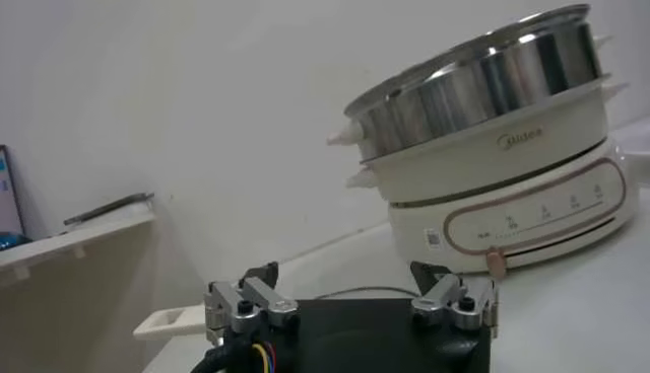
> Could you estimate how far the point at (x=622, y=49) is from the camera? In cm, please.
I'd estimate 72.6 cm.
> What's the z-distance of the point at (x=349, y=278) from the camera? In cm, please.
50.0 cm from the camera.
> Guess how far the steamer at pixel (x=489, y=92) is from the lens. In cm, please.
The camera is 29.3 cm from the steamer at pixel (x=489, y=92).
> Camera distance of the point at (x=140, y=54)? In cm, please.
71.7 cm or so.
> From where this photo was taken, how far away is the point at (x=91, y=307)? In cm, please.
75.2 cm or so.
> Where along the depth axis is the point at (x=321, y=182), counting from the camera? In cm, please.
Roughly 74.0 cm from the viewpoint.
